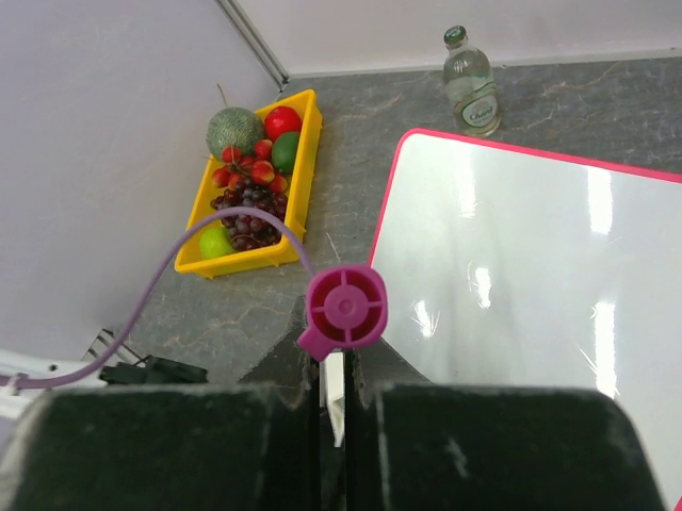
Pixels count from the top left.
<question>Would you say pixel column 226, row 285 lies more than 40 cm from where the camera is? Write 1 for yes and 0 for no.</question>
<answer>1</answer>
<question>Judging from the image, how far is pixel column 77, row 164 from pixel column 226, row 285, in cm? No need to be exact. Tell me briefly.</question>
<answer>Around 36 cm, point to point.</answer>
<question>Depth check: which is nearer the camera, pixel column 61, row 169 or pixel column 568, row 76? Tell me briefly.</question>
<answer>Closer: pixel column 568, row 76</answer>
<question>Taking pixel column 15, row 314 as the closer one, how much farther is pixel column 351, row 53, in cm? No need to be exact. Tell me briefly.</question>
<answer>13 cm, approximately.</answer>
<question>is pixel column 58, row 61 closer than 40 cm to the camera
Write 1 for yes and 0 for no.</question>
<answer>0</answer>
<question>What distance separates pixel column 61, row 169 from pixel column 58, row 61, in cm? No need to be exact. Tell me briefly.</question>
<answer>It comes to 18 cm.</answer>
